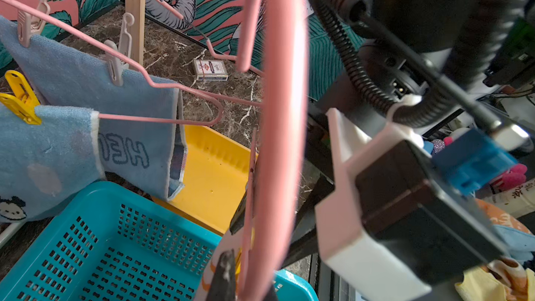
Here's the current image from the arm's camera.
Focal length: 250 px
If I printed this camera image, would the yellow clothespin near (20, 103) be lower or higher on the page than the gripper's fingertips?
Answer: higher
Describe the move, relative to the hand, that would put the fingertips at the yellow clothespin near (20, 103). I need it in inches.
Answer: left by 7.3, up by 0.1 and forward by 5.3
